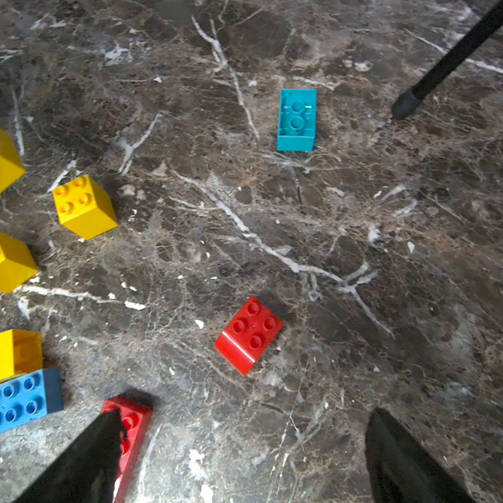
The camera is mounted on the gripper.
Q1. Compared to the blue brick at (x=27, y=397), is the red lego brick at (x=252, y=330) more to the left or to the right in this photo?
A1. right

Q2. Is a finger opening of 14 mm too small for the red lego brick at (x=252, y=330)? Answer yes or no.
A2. yes

